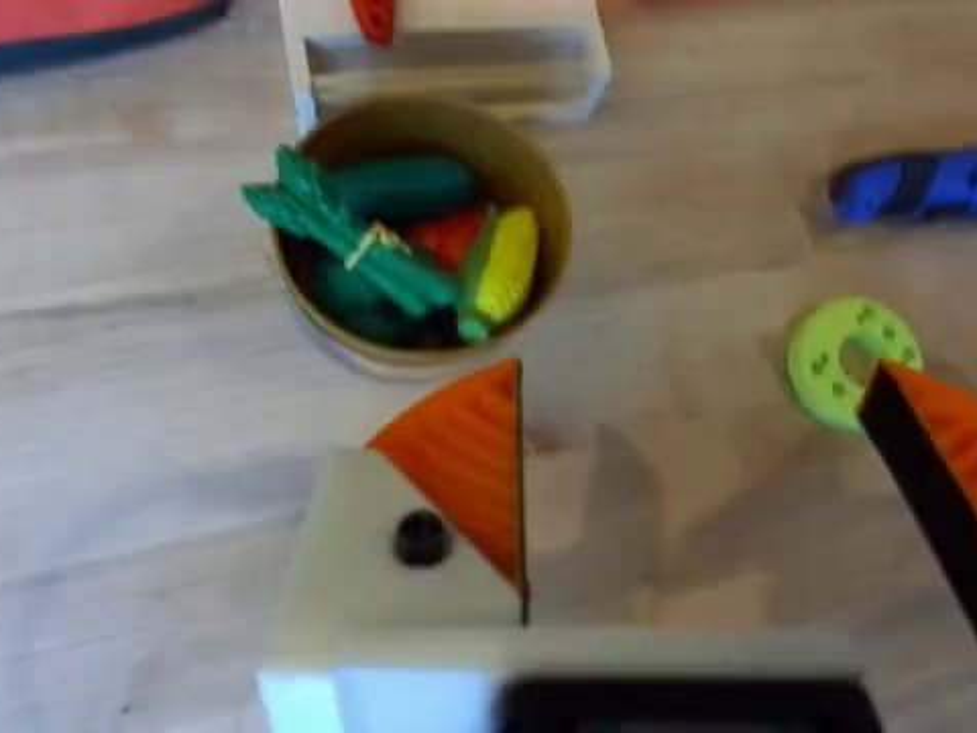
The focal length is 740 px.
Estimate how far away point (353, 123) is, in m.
0.365
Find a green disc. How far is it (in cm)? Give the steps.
Position in the image: (851, 318)
Endpoints: (802, 406), (893, 312)
Size in the image = sqrt((893 - 802)^2 + (406 - 312)^2) = 131 px
Physical size: about 8.8 cm
Distance = focal length * physical size / size in the image = 740 * 8.8 / 131 = 49.7 cm
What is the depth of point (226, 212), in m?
0.436
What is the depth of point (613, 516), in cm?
43.1
